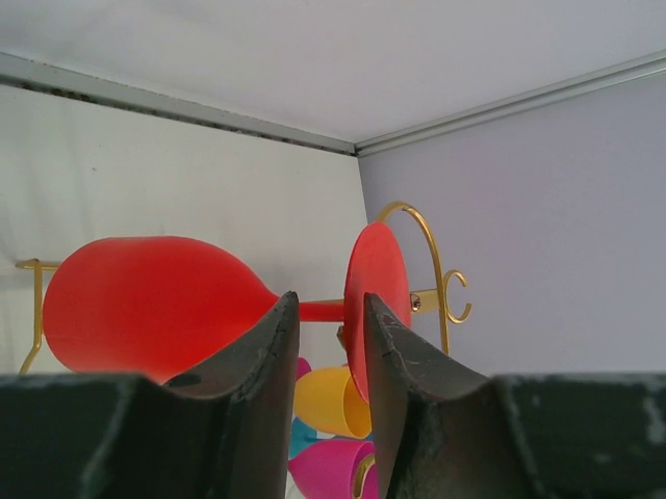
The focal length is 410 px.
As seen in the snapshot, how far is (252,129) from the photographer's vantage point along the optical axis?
0.635 meters

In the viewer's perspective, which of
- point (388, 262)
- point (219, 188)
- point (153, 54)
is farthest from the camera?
point (219, 188)

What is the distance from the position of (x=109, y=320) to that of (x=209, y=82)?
1.295 feet

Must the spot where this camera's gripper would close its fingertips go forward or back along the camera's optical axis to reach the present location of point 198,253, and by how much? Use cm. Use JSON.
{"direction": "forward", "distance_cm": 4.9}

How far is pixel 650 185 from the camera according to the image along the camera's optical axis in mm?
681

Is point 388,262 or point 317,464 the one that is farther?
point 317,464

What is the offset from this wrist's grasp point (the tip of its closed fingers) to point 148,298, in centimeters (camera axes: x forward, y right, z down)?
(3.8, -8.5, 0.4)

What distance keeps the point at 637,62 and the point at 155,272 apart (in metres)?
0.805

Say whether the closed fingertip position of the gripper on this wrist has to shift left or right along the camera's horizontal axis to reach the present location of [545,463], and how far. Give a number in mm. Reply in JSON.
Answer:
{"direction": "right", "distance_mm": 18}

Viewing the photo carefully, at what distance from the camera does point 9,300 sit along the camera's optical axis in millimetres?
337

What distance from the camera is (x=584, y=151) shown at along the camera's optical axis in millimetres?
727

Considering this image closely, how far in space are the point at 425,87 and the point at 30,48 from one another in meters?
0.509

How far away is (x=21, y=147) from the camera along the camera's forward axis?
0.360 m

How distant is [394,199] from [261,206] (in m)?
0.400

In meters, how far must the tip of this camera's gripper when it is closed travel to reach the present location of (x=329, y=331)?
0.597

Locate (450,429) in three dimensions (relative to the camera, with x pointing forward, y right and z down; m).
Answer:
(0.046, 0.013, 0.021)

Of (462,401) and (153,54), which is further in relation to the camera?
(153,54)

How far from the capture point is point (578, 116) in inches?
28.61

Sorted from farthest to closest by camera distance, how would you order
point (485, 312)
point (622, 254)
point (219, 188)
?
1. point (485, 312)
2. point (622, 254)
3. point (219, 188)

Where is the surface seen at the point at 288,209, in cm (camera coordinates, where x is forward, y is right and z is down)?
(68.0, -7.9, -6.8)

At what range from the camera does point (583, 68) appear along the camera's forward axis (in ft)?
2.162

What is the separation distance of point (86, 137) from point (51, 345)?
0.284 metres

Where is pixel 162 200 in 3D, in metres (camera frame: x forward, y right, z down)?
(0.477, -0.205, -0.059)

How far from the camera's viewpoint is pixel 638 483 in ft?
0.096

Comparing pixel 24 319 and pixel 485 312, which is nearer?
pixel 24 319

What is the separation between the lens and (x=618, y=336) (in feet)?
2.382

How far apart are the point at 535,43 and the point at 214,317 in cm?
56.6
